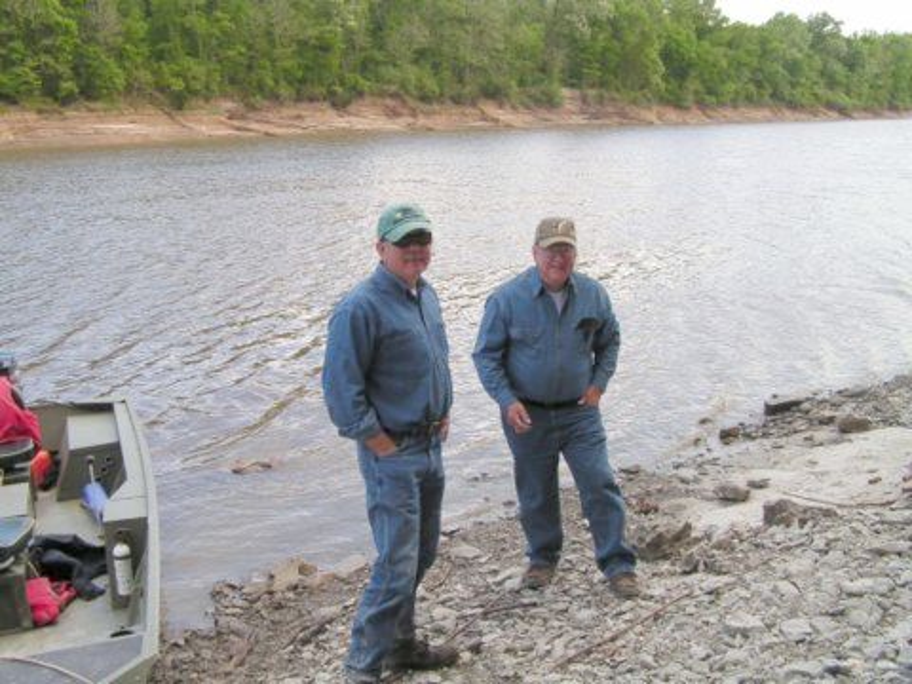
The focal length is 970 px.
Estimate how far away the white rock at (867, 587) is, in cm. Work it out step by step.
Edges: (840, 588), (894, 585)
True size ≈ 27.1 cm
Apparent size = √((894 − 840)² + (588 − 585)²) = 54 px
Distance from the camera = focal length × true size ÷ apparent size = 970 × 27.1 ÷ 54 = 486.8 cm
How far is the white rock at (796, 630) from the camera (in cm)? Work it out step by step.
Edges: (779, 629), (812, 629)
True size ≈ 15.6 cm
Apparent size = 812 − 779 = 33 px
Distance from the camera = focal length × true size ÷ apparent size = 970 × 15.6 ÷ 33 = 458.5 cm
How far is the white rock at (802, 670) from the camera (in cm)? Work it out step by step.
Edges: (784, 670), (823, 670)
True size ≈ 16.7 cm
Apparent size = 823 − 784 = 39 px
Distance from the camera = focal length × true size ÷ apparent size = 970 × 16.7 ÷ 39 = 415.4 cm
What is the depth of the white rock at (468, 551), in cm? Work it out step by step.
Edges: (451, 550), (482, 554)
True size ≈ 23.8 cm
Apparent size = √((482 − 451)² + (554 − 550)²) = 31 px
Distance from the camera = focal length × true size ÷ apparent size = 970 × 23.8 ÷ 31 = 744.7 cm
